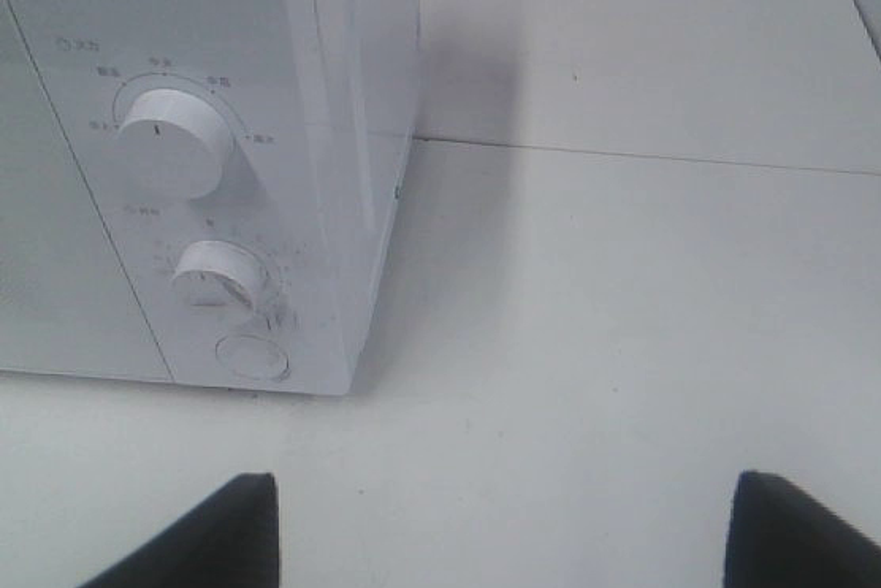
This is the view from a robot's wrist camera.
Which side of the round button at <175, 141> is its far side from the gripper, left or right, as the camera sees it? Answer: left
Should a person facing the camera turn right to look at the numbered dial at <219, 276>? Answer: yes
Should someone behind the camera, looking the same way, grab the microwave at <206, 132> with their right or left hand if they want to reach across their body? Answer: right
